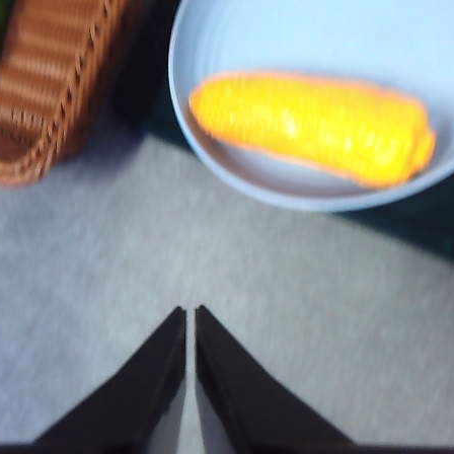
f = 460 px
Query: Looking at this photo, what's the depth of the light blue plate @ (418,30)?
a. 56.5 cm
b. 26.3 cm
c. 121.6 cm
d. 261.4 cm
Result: b. 26.3 cm
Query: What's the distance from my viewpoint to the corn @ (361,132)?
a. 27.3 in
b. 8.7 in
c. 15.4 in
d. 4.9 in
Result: b. 8.7 in
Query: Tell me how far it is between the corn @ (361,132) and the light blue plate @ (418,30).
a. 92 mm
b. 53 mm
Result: a. 92 mm
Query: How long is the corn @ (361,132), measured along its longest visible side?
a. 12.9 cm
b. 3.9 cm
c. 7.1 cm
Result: a. 12.9 cm
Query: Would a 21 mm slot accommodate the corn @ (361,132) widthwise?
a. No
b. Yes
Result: a. No
